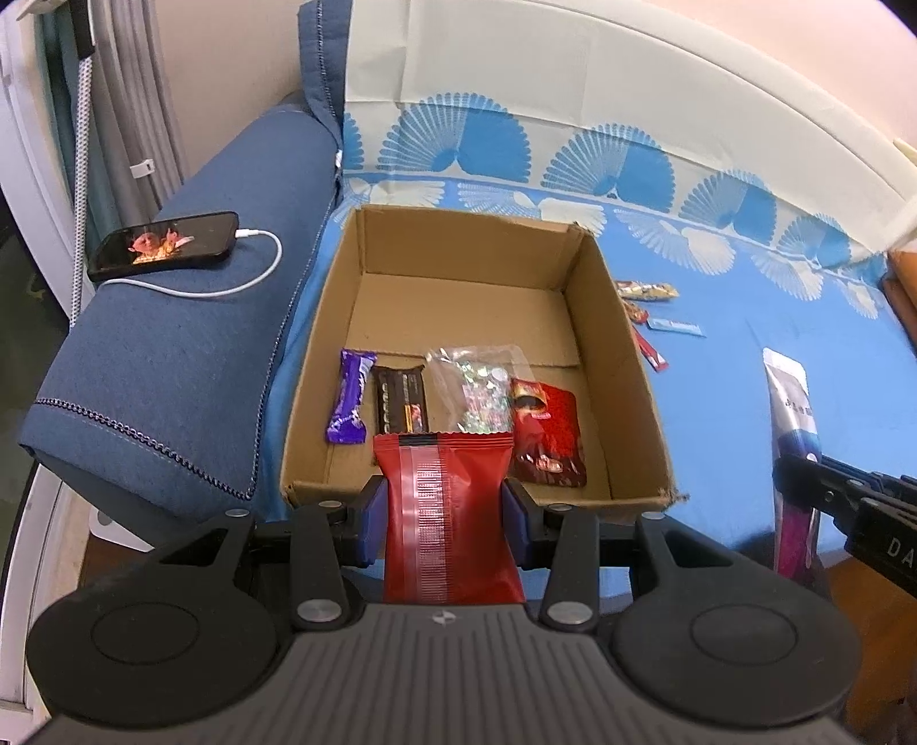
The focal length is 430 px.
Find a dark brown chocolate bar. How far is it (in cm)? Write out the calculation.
Position in the image: (402, 402)
Edges: (375, 401), (424, 397)
Size in the image = sqrt((424 - 375)^2 + (401 - 397)^2) = 49 px
Actual size ≈ 4.7 cm
Distance from the camera = focal length * actual size / size in the image = 430 * 4.7 / 49 = 41.2 cm
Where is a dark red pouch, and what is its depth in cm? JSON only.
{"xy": [548, 433], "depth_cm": 39.3}
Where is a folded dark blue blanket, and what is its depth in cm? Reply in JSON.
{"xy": [172, 367], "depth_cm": 28.3}
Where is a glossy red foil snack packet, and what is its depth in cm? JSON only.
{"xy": [450, 516], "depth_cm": 14.4}
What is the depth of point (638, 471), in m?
0.33
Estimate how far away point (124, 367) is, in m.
0.26
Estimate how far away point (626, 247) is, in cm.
66.0
